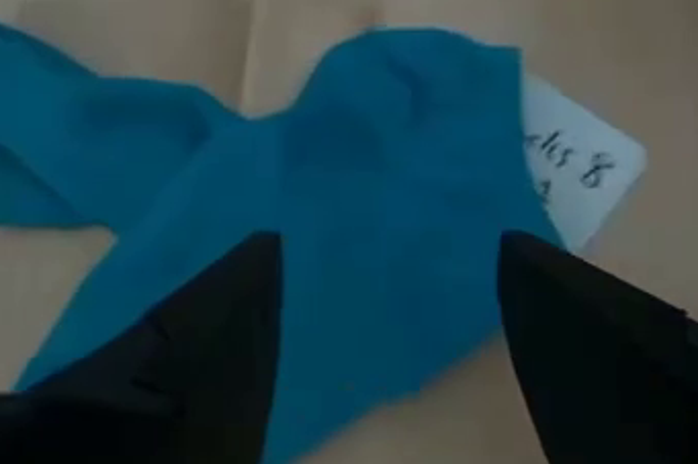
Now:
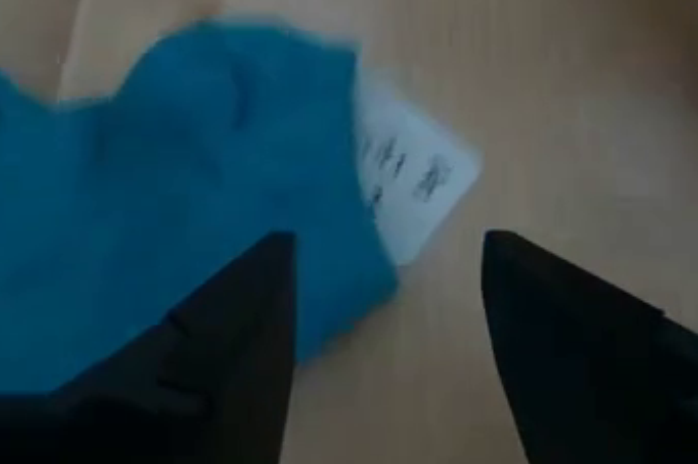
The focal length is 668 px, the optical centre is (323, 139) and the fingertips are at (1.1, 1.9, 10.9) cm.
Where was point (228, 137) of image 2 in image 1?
[404, 138]
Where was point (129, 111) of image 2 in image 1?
[312, 116]
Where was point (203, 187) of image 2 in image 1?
[391, 185]
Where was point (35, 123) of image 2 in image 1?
[233, 130]
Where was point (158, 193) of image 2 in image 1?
[351, 192]
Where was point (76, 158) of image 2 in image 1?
[269, 162]
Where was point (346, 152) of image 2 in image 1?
[517, 147]
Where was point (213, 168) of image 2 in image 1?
[398, 168]
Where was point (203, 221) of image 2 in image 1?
[393, 217]
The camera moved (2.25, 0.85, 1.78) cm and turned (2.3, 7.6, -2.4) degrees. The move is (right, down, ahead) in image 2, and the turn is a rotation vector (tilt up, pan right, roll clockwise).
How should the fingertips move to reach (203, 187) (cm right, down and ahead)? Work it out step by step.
Same point in image 1: (391, 185)
Lens distortion: small
With the camera's turn undone = (391, 185) rotated by (-2.3, -7.6, 2.4) degrees = (300, 213)
Parallax in x = 300 - 203 = 97 px
Pixels from centre = 300 - 323 = -23 px
Depth = (focal length * move right - pixels from centre * move ahead) / parallax = (668 * 2.25 - (-23) * 1.78) / 97 = (1503 - (-40.94)) / 97 = 1543.94 / 97 = 15.9 cm
Right of the camera = (x - centre x) * depth / focal length = (203 - 323) * 15.9 / 668 = -2.9 cm
Down from the camera = (y - centre y) * depth / focal length = (187 - 139) * 15.9 / 668 = 1.1 cm
Offset = (right, down, depth) - fingertips = (-2.9, 1.1, 15.9) - (1.1, 1.9, 10.9) = (-4.0, -0.8, 5.0) cm
Is that point where the fingertips would close? no
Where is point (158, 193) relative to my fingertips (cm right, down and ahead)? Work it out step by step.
Same point in image 1: (351, 192)
Lens distortion: small
With the camera's turn undone = (351, 192) rotated by (-2.3, -7.6, 2.4) degrees = (259, 219)
Parallax in x = 259 - 158 = 101 px
Pixels from centre = 259 - 323 = -64 px
Depth = (focal length * move right - pixels from centre * move ahead) / parallax = (668 * 2.25 - (-64) * 1.78) / 101 = (1503 - (-113.92)) / 101 = 1616.92 / 101 = 16.0 cm
Right of the camera = (x - centre x) * depth / focal length = (158 - 323) * 16.0 / 668 = -4.0 cm
Down from the camera = (y - centre y) * depth / focal length = (193 - 139) * 16.0 / 668 = 1.3 cm
Offset = (right, down, depth) - fingertips = (-4.0, 1.3, 16.0) - (1.1, 1.9, 10.9) = (-5.1, -0.6, 5.1) cm
Is that point where the fingertips would close? no
